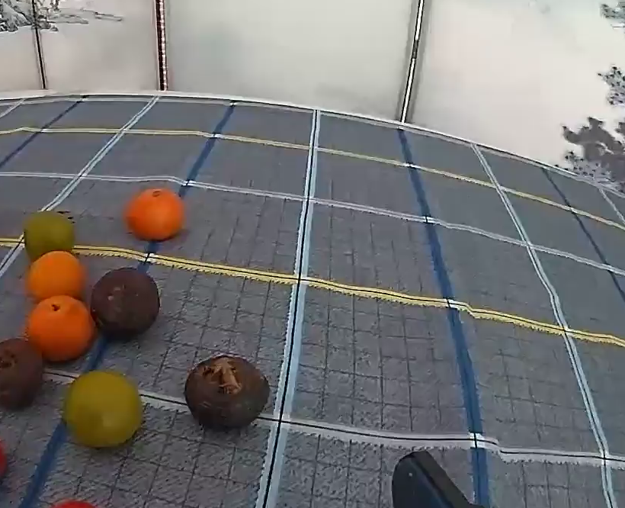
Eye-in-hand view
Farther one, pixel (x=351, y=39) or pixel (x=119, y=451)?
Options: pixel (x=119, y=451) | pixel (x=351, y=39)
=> pixel (x=351, y=39)
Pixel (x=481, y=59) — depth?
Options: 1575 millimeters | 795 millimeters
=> 795 millimeters
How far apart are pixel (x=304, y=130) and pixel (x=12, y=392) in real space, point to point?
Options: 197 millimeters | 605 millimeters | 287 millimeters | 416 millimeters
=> 416 millimeters
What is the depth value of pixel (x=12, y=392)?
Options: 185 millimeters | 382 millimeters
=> 185 millimeters
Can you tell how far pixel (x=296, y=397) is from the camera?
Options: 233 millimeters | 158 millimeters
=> 233 millimeters
